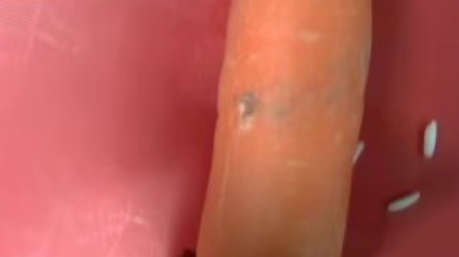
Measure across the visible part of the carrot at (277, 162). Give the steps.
True span ≈ 2.2 cm
Edge pixels: (214, 155), (350, 171)
Span in pixels = √((350 − 214)² + (171 − 155)²) = 137 px
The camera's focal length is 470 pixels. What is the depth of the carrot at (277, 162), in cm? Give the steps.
Distance from the camera = focal length × true span / span in pixels = 470 × 2.2 / 137 = 7.5 cm
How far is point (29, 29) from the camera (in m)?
0.075
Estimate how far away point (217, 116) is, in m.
0.079
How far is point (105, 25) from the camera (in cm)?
7.6
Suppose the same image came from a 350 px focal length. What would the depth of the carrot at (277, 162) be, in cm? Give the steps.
Distance from the camera = focal length × true span / span in pixels = 350 × 2.2 / 137 = 5.6 cm
